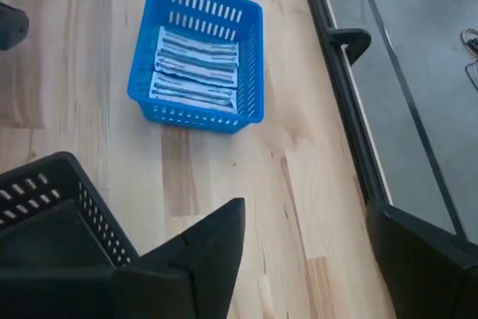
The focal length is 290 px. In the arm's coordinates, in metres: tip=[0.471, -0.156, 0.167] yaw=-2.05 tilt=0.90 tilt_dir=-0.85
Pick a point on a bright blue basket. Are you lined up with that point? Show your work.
Bright blue basket: at (197, 66)
Where the gripper would land, going straight down: (209, 261)
Error right in the picture: about -0.038 m
Error up in the picture: about 0.205 m
Picture right, in the arm's axes = (cos(yaw), sin(yaw)) = (cos(-2.05), sin(-2.05)) = (-0.461, -0.887)
Picture up, in the arm's axes = (-sin(yaw), cos(yaw)) = (0.887, -0.461)
Move = error right * picture right + error up * picture up = -0.038 * (-0.461, -0.887) + 0.205 * (0.887, -0.461) = (0.199, -0.061) m
Goal = tip + move = (0.471, -0.156) + (0.199, -0.061) = (0.670, -0.217) m
Length of the move = sqrt(0.199^2 + (-0.061)^2) = 0.208 m
Lined up (within 0.02 m)? 0.208 >= 0.02, so no
